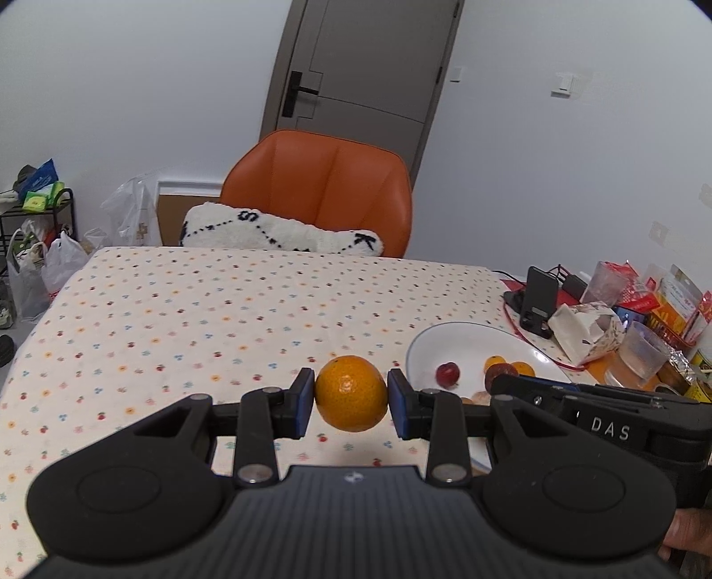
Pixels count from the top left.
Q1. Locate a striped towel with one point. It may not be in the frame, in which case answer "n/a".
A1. n/a

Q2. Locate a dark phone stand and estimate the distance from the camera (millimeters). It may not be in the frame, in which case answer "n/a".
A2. (539, 303), 484 mm

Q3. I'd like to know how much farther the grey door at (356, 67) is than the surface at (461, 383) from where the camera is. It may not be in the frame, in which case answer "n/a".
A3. 1051 mm

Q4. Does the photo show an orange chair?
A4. Yes

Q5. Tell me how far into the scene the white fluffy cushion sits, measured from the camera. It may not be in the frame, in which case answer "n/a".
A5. 733 mm

